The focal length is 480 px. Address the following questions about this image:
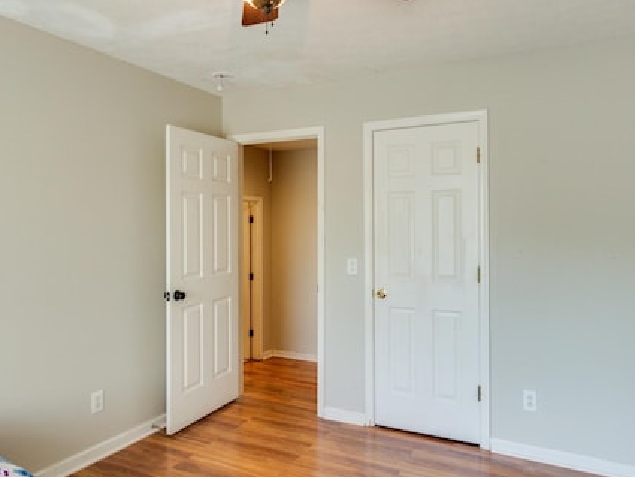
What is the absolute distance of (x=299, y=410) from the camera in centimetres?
366

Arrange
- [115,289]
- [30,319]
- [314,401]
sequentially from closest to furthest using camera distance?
[30,319], [115,289], [314,401]

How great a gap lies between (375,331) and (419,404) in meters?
0.55

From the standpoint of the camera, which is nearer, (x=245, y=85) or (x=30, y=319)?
(x=30, y=319)

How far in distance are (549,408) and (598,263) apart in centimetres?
89

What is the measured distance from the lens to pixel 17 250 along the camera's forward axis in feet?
8.18

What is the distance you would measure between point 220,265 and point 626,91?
282 cm

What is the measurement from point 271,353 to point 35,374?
300 cm

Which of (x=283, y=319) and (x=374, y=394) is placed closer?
(x=374, y=394)

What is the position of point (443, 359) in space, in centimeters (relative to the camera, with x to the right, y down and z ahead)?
(82, 78, 310)

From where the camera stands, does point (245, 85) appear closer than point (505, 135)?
No

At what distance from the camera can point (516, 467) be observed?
108 inches

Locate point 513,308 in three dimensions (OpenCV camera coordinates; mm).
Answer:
(1178, 420, 2851)

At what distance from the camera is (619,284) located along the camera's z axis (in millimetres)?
2580

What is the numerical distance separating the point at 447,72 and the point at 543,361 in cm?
185

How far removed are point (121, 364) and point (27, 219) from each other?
108 centimetres

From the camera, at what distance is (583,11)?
7.39ft

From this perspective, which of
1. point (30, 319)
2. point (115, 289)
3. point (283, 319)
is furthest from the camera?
point (283, 319)

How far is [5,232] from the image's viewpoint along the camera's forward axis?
2.44 m

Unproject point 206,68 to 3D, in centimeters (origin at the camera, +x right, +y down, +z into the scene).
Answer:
(-72, -111, 313)

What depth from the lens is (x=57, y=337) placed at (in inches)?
106

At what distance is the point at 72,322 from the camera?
9.08ft

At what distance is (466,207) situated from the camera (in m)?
2.99
